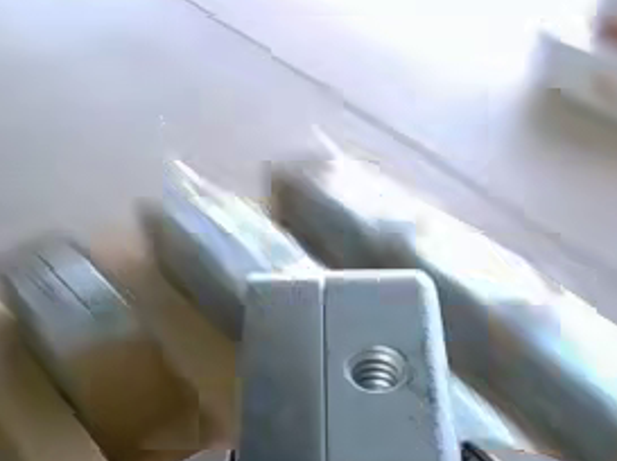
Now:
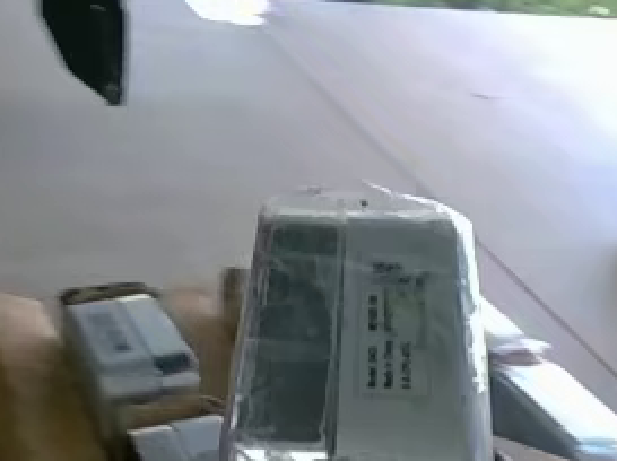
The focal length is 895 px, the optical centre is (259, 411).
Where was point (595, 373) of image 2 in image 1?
[512, 228]
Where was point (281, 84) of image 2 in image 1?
[167, 5]
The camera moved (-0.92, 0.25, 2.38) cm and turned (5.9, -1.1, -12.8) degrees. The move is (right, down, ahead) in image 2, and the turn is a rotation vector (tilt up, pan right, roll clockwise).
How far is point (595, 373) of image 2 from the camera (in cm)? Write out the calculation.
In image 1: (512, 228)
Lens distortion: small
Corrected for the turn = (512, 228) rotated by (-5.9, 1.1, 12.8) degrees = (551, 383)
Parallax in x = 551 − 595 = -44 px
Pixels from centre = 551 − 259 = 292 px
Depth = (focal length × move right − pixels from centre × move ahead) / parallax = (895 × (-0.92) − 292 × 2.38) / (-44) = (-823.4 − 694.96) / (-44) = -1518.36 / (-44) = 34.5 cm
